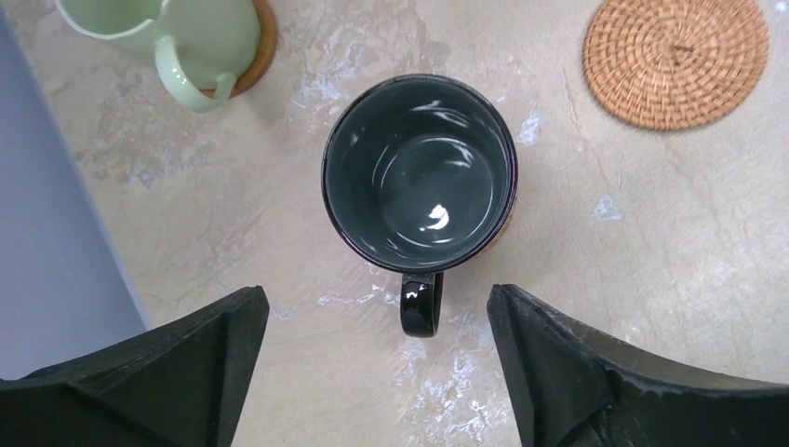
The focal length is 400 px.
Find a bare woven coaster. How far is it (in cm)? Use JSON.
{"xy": [675, 51], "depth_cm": 23.7}
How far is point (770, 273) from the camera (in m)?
0.229
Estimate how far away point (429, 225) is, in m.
0.263
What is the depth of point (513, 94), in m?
0.263
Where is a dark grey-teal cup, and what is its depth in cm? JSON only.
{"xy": [420, 158], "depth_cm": 26.4}
